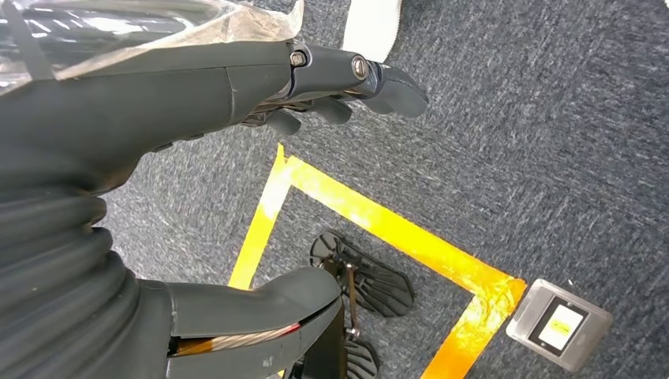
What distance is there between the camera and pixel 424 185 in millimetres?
634

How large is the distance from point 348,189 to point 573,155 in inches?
15.32

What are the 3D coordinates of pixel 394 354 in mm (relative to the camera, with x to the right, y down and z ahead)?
(118, 321, 674)

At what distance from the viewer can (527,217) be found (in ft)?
1.835

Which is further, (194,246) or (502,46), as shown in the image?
(194,246)

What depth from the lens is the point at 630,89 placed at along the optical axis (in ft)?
1.614

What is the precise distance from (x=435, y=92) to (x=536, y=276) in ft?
1.168

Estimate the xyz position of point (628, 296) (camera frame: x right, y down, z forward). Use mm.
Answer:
(437, 156, 503)

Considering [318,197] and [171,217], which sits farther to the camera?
[171,217]

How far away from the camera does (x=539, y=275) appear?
0.554 meters

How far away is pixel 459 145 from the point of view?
601 millimetres

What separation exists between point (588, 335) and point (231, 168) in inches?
30.38

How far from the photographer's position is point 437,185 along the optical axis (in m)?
0.622

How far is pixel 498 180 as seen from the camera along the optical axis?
0.576 m

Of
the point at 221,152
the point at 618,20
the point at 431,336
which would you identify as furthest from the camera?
the point at 221,152

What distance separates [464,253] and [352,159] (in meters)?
0.276

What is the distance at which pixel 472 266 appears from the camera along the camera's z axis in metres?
0.600

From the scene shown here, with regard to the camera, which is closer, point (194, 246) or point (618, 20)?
point (618, 20)

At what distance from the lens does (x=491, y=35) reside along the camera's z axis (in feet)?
1.864

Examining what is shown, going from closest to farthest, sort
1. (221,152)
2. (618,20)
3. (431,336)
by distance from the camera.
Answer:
(618,20) < (431,336) < (221,152)

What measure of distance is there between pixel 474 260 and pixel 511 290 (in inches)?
2.91

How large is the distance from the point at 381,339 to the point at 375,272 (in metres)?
0.143

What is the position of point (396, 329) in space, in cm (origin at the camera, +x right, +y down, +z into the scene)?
(12.1, 27.0, 66.8)
